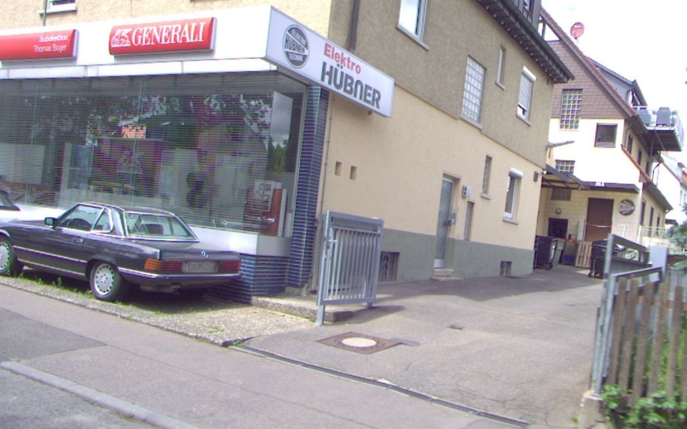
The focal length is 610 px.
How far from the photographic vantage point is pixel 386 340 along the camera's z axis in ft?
25.8

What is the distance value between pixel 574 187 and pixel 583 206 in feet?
8.17

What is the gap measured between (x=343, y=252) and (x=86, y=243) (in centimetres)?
356

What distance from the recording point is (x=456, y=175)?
48.4 ft

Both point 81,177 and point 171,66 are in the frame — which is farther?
point 81,177

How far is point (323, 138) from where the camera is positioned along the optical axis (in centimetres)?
1043

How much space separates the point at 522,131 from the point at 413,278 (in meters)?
7.33

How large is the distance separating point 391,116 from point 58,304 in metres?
6.54

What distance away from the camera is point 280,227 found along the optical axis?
33.8 feet

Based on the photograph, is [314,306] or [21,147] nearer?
[314,306]

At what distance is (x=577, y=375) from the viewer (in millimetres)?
6357

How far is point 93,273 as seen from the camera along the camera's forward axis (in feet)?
29.6

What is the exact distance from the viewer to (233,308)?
948 centimetres

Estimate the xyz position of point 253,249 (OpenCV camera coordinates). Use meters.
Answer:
(-1.37, 0.54, 9.78)

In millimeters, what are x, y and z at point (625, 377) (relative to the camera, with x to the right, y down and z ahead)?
(2274, 1261, 4569)

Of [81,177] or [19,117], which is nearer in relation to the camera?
[81,177]

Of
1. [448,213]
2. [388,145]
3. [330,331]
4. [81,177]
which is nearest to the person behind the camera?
[330,331]

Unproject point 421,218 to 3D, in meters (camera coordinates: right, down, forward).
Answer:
(1.74, 0.08, 13.41)

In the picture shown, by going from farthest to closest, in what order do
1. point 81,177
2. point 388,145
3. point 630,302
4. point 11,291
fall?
point 81,177, point 388,145, point 11,291, point 630,302

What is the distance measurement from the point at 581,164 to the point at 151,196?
23.6 m

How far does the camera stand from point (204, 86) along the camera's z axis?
11.5m

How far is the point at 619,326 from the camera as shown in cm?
465

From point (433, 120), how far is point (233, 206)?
192 inches
